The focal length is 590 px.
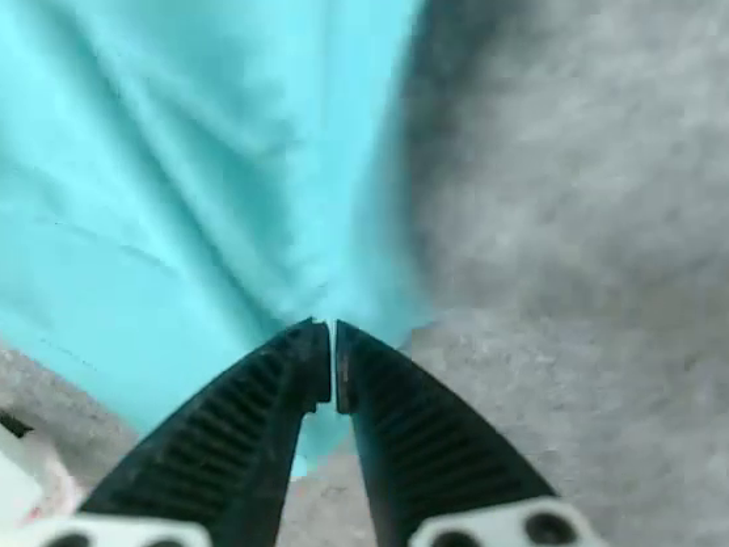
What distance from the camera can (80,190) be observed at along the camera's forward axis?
0.150 metres

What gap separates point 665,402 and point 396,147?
0.284ft

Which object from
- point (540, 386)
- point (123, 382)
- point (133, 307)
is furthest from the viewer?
point (123, 382)

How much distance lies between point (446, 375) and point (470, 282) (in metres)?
0.032

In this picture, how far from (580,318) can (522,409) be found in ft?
0.115

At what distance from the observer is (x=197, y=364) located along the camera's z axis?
17.9 centimetres

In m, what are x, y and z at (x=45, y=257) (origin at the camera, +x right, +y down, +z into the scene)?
(-0.092, -0.005, 0.173)

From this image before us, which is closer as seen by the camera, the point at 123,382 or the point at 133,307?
the point at 133,307

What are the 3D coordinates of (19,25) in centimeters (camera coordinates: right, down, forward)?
(-7.3, -5.3, 12.6)

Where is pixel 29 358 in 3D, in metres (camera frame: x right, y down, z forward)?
(-0.118, 0.030, 0.211)

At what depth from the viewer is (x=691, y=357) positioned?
0.130 m

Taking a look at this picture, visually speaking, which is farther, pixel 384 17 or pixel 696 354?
pixel 696 354

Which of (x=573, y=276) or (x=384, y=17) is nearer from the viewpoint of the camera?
(x=384, y=17)

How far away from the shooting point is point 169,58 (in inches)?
4.70

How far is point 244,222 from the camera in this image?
13.9cm

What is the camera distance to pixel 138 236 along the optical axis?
15.2 cm

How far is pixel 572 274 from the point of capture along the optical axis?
126 millimetres

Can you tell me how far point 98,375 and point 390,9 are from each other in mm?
158

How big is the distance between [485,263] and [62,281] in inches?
4.91

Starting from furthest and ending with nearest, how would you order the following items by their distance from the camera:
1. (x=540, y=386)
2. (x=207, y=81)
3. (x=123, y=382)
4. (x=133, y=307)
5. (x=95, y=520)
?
(x=123, y=382), (x=133, y=307), (x=540, y=386), (x=207, y=81), (x=95, y=520)

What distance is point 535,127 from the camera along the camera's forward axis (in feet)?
0.359

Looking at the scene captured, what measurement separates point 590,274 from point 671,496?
7.5cm

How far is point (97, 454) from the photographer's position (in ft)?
0.785
